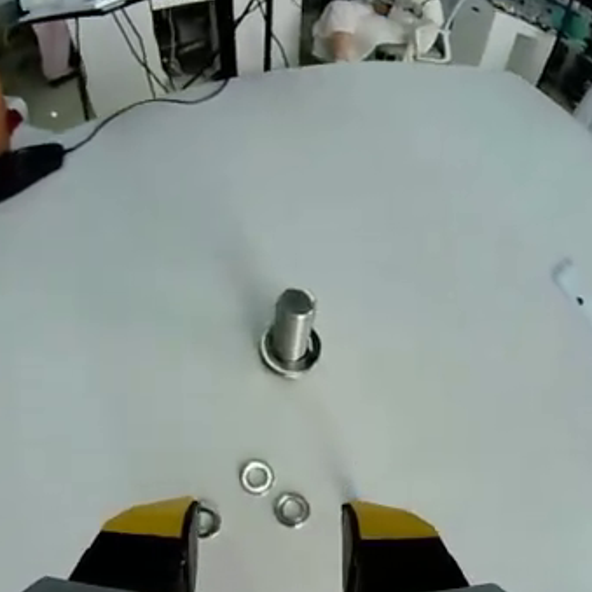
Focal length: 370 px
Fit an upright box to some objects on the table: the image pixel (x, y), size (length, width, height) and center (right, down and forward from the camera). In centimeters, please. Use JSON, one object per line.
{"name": "silver metal bolt", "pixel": [290, 346], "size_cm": [3.2, 2.7, 6.8], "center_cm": [-0.2, 2.4, 20.3]}

